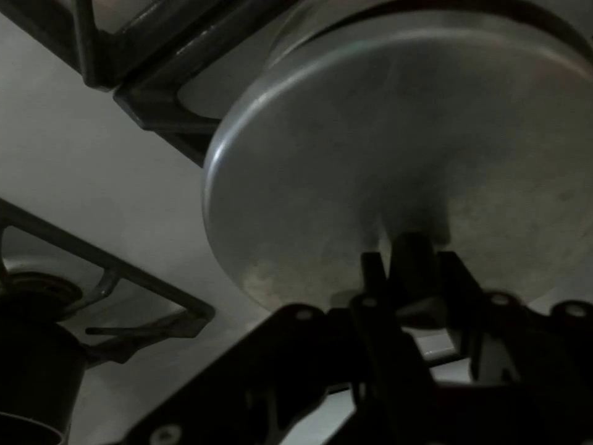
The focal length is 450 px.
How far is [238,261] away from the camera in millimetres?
184

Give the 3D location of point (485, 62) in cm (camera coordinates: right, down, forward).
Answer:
(5.0, -4.3, 11.8)

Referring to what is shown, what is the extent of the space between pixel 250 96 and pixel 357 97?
0.033 metres

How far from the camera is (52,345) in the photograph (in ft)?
1.361

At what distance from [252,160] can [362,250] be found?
57mm

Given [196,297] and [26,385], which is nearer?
[26,385]

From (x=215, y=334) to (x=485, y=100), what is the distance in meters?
0.452

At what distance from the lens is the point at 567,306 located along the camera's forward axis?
0.116m

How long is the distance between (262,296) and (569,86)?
140 mm

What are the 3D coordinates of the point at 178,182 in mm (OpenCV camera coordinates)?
(-82, -28, 324)

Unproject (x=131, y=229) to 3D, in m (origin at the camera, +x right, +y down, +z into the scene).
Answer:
(-0.129, 0.006, 0.368)

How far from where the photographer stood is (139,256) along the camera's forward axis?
39.9cm

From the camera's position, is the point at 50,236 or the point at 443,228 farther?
the point at 50,236

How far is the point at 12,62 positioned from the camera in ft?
0.828

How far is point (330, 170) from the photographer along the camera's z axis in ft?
0.483

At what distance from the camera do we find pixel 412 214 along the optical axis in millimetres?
157

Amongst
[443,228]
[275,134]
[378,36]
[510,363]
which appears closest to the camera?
[510,363]

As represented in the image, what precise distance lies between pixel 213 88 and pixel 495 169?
0.177m

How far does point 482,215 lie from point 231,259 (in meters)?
0.097

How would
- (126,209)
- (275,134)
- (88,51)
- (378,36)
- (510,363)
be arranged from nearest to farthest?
1. (510,363)
2. (378,36)
3. (275,134)
4. (88,51)
5. (126,209)

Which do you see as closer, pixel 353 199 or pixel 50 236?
pixel 353 199

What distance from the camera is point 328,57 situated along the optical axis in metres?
0.123

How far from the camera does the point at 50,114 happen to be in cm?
27.8
